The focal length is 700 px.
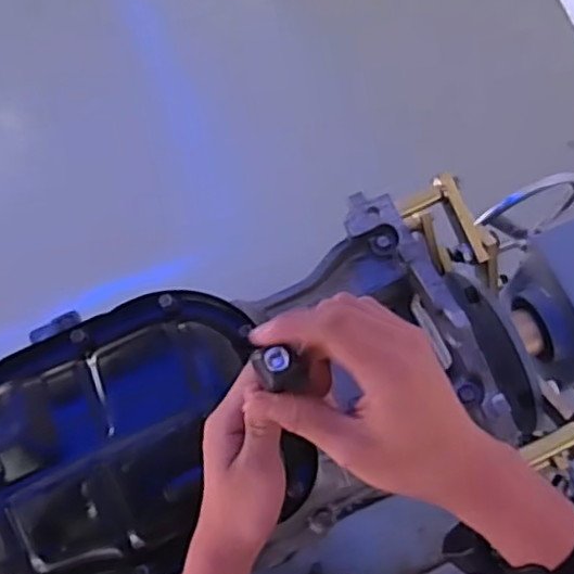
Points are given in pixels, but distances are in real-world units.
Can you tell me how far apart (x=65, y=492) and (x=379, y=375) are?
27.0 cm

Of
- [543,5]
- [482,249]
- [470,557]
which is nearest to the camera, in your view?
[470,557]

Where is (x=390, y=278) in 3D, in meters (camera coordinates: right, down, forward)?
(0.091, -0.007, 0.613)

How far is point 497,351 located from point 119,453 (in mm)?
425

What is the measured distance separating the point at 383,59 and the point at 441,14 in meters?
0.19

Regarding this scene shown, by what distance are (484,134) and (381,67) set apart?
354mm

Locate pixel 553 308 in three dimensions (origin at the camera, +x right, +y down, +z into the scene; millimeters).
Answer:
(290, 24, 747)

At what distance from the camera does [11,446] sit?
51.0 centimetres

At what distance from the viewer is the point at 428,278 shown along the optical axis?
57.4 cm

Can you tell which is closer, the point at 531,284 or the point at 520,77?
the point at 531,284

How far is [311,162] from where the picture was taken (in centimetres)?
215.6

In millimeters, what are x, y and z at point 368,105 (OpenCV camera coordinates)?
(237, -522, 2027)

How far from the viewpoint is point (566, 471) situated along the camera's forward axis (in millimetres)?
1314

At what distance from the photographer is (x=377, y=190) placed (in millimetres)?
2026

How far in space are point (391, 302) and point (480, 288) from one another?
0.14 meters

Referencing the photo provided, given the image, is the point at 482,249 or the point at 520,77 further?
the point at 520,77

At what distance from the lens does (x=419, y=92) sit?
6.498ft

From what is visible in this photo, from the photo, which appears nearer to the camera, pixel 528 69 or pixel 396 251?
pixel 396 251

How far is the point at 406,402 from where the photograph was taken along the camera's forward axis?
34.2cm

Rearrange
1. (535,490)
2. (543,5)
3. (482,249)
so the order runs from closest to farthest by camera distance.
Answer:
(535,490) → (482,249) → (543,5)

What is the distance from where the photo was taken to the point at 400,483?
36.1 centimetres

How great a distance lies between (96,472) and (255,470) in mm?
140

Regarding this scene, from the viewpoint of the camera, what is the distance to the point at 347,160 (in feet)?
6.82
